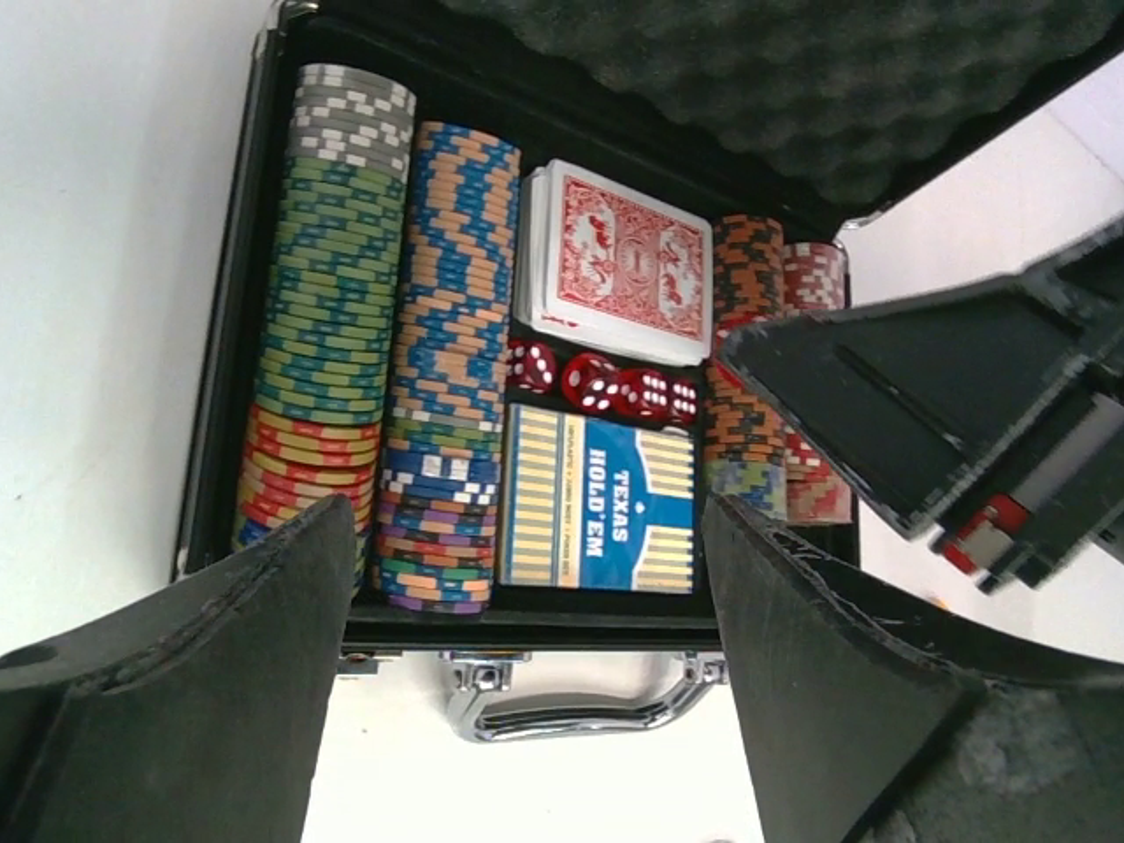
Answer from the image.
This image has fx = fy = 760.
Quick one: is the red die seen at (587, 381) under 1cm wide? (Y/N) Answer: N
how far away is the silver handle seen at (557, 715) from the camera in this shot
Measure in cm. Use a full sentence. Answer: In camera coordinates, the silver handle seen at (557, 715) has a depth of 28.7cm.
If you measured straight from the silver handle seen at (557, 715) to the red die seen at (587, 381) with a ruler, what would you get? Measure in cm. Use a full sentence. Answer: The distance from the silver handle seen at (557, 715) to the red die seen at (587, 381) is 12.9cm.
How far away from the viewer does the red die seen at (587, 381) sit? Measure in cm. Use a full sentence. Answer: Relative to the camera, the red die seen at (587, 381) sits at a depth of 29.6cm.
